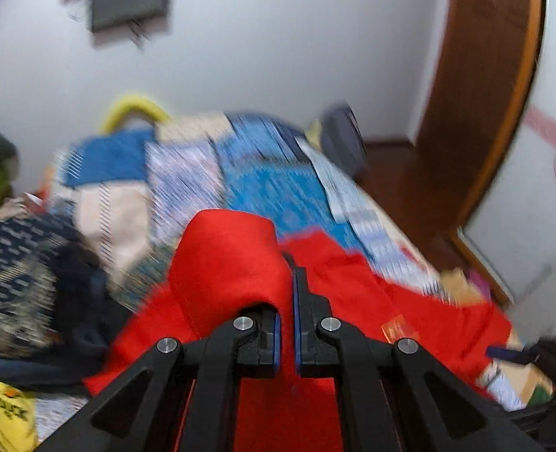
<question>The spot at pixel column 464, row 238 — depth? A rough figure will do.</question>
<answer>roughly 1.04 meters</answer>
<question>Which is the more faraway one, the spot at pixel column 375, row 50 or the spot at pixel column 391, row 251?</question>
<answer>the spot at pixel column 375, row 50</answer>
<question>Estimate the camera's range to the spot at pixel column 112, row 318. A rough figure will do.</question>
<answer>roughly 0.27 meters</answer>
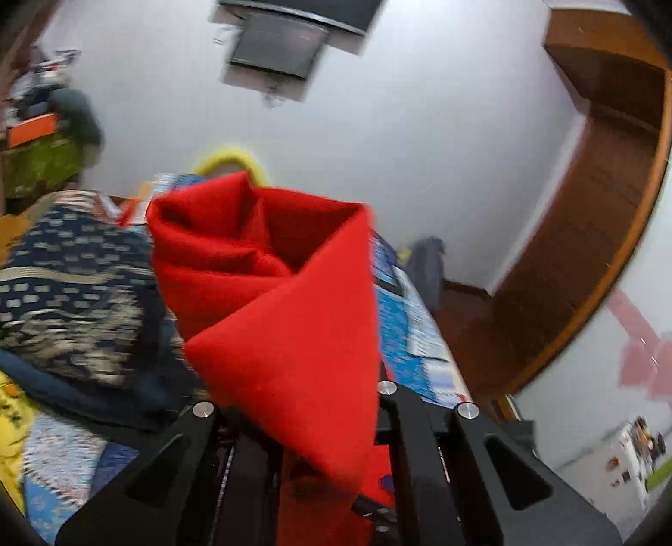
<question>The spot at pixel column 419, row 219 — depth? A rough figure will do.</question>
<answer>roughly 1.55 meters</answer>
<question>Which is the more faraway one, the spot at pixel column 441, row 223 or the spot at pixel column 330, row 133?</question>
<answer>the spot at pixel column 441, row 223</answer>
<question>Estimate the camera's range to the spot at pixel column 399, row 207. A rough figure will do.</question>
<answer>roughly 1.48 meters</answer>
